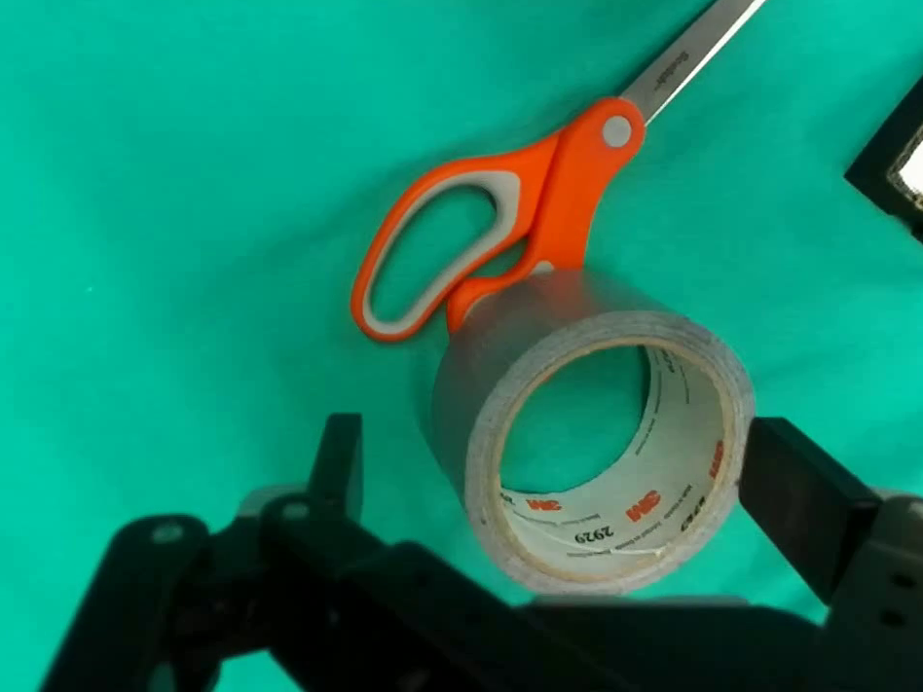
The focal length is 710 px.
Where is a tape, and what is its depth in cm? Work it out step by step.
Position in the image: (589, 539)
Edge pixels: (441, 364), (725, 516)
Size in pixels = √((725 − 441)² + (516 − 364)²) = 322 px
Physical size ≈ 10.0 cm
Depth = focal length × physical size ÷ size in pixels = 710 × 10.0 ÷ 322 = 22.0 cm
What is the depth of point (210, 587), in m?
0.11
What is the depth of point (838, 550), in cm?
12.6
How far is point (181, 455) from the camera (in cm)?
25.9
